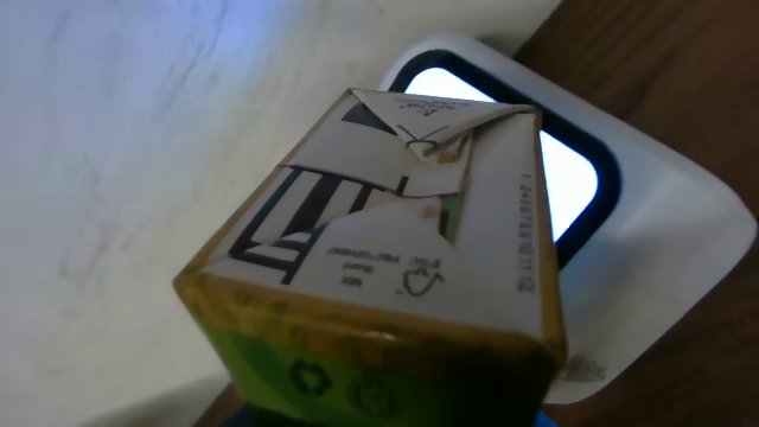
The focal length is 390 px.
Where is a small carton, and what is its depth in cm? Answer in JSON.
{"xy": [368, 290], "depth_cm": 5.1}
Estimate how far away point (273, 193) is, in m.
0.071
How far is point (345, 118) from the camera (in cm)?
9.5
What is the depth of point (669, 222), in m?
0.104
